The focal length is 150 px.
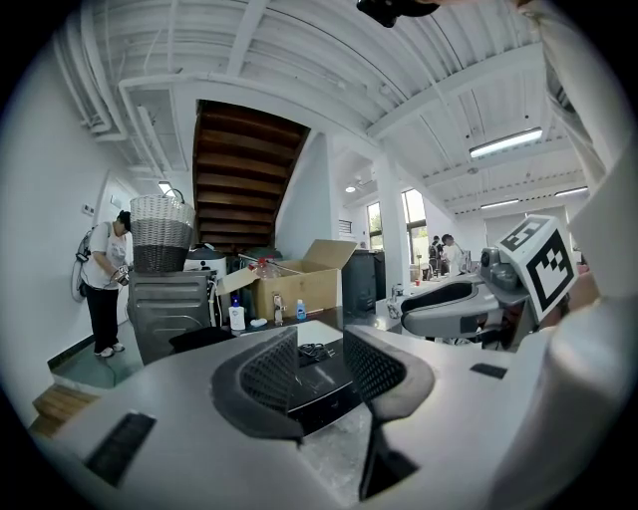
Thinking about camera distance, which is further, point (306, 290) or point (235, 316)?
point (306, 290)

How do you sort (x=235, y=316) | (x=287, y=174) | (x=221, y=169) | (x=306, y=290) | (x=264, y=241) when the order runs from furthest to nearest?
1. (x=264, y=241)
2. (x=287, y=174)
3. (x=221, y=169)
4. (x=306, y=290)
5. (x=235, y=316)

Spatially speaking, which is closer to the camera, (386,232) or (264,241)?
(386,232)

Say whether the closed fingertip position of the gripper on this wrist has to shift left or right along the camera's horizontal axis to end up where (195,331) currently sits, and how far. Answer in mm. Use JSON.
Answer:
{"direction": "left", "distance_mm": 599}

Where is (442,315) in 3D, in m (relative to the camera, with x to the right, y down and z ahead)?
(0.117, 0.059, 0.116)

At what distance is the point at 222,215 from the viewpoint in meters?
2.02

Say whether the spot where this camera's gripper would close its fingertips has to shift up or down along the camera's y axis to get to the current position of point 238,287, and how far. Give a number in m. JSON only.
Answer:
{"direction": "down", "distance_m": 0.121}

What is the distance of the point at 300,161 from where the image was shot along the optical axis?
6.096 ft

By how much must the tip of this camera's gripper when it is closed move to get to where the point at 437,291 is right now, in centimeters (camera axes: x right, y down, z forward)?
(15.3, -0.2, 6.5)

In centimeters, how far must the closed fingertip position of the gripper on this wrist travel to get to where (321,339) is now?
63.5

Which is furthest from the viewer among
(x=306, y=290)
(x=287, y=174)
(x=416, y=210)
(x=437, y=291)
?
(x=416, y=210)

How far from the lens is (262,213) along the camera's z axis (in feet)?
7.77

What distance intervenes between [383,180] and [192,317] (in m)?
2.38

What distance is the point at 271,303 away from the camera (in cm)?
83.1

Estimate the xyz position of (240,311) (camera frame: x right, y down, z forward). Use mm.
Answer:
(-392, 280, 664)

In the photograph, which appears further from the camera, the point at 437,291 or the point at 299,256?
the point at 299,256

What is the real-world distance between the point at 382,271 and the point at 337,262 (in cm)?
110.3

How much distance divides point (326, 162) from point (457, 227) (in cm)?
595.5

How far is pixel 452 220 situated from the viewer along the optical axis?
14.145 ft

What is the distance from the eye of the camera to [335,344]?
0.55 meters

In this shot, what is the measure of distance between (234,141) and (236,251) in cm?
176.8

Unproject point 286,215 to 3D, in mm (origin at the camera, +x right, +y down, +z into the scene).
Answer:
(-539, -615, 2316)

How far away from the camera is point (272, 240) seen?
9.240 feet

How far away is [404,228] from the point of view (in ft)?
5.66

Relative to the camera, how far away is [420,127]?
147.9 cm

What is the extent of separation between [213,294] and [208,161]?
159.2cm

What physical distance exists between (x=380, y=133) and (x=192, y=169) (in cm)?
232.4
